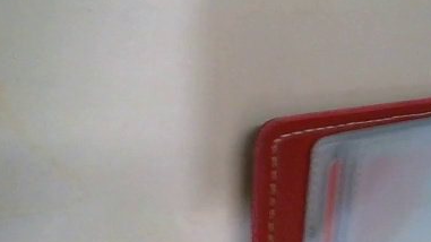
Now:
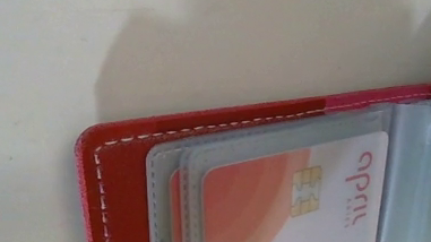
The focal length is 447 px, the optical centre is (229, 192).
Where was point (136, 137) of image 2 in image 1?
[305, 130]
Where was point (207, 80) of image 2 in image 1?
[361, 80]
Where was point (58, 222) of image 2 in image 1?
[231, 198]
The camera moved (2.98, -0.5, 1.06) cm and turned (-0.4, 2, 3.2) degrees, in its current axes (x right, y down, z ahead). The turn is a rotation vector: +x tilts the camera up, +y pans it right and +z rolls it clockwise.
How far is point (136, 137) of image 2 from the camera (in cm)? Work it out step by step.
Same point in image 1: (305, 130)
Lens distortion: small
With the camera's turn undone = (305, 130) rotated by (0.4, -2, -3.2) degrees = (285, 123)
Disparity in x = 285 - 136 = 149 px
Pixels from centre = 285 - 229 = 56 px
Depth = (focal length * move right - pixels from centre * move ahead) / disparity = (447 * 2.98 - 56 * 1.06) / 149 = (1332.06 - 59.36) / 149 = 1272.7 / 149 = 8.5 cm
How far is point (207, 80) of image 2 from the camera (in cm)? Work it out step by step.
Same point in image 1: (361, 80)
Lens distortion: small
With the camera's turn undone = (361, 80) rotated by (0.4, -2, -3.2) degrees = (338, 71)
Disparity in x = 338 - 207 = 131 px
Pixels from centre = 338 - 229 = 109 px
Depth = (focal length * move right - pixels from centre * move ahead) / disparity = (447 * 2.98 - 109 * 1.06) / 131 = (1332.06 - 115.54) / 131 = 1216.52 / 131 = 9.3 cm
